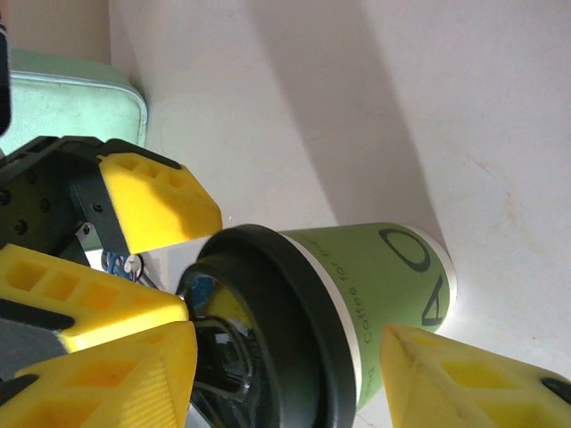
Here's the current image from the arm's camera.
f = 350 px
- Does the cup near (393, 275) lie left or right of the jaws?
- right
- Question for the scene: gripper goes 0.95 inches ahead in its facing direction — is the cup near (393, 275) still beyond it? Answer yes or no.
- yes
